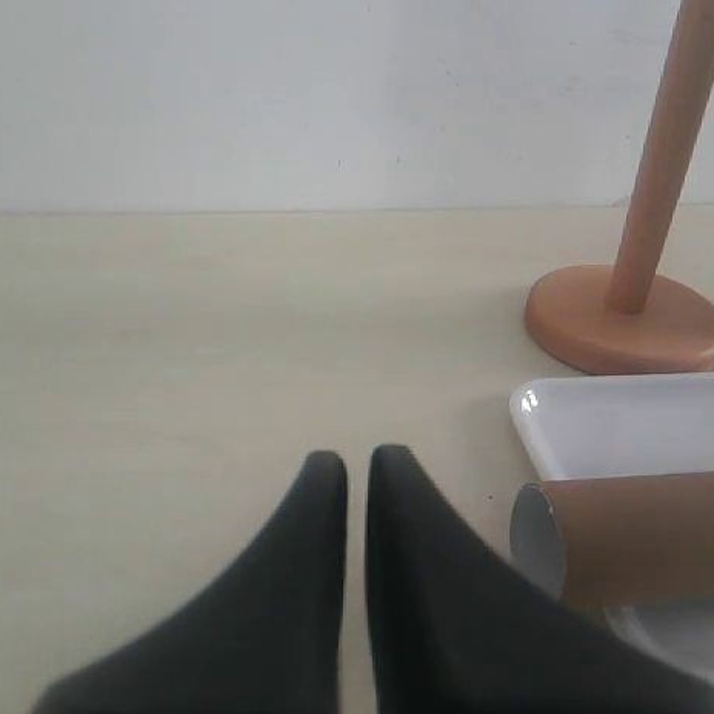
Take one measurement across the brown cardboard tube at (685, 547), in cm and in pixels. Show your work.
Real size ≈ 5.0 cm
Endpoints: (681, 475), (689, 599)
Apparent size = √((689 − 681)² + (599 − 475)²) = 124 px
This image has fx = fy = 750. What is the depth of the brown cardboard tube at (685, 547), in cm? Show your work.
Depth = focal length × real size / apparent size = 750 × 5.0 / 124 = 30.2 cm
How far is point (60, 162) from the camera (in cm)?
62.6
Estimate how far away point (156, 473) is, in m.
0.388
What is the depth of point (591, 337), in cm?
47.8
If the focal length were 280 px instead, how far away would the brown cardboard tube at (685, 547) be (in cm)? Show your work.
Depth = focal length × real size / apparent size = 280 × 5.0 / 124 = 11.3 cm
